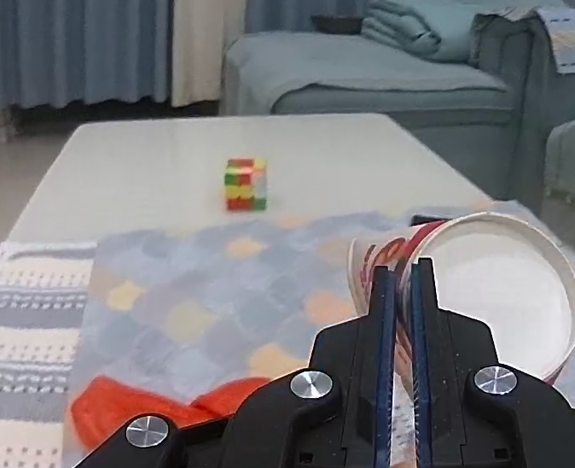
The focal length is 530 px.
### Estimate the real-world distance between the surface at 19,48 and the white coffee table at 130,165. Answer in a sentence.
Between the surface at 19,48 and the white coffee table at 130,165, the distance is 151.1 centimetres.

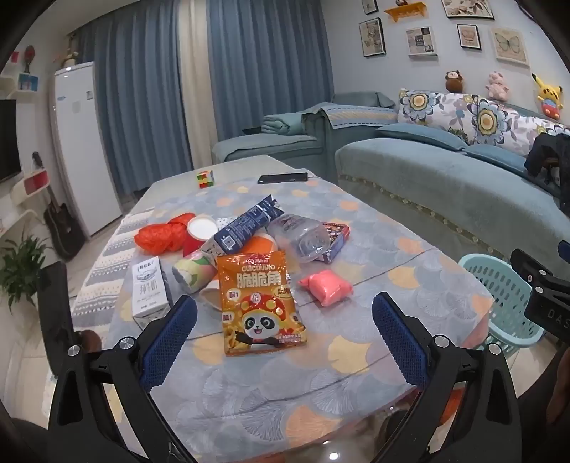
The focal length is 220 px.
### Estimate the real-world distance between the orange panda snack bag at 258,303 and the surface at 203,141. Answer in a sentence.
Between the orange panda snack bag at 258,303 and the surface at 203,141, the distance is 226.8 centimetres.

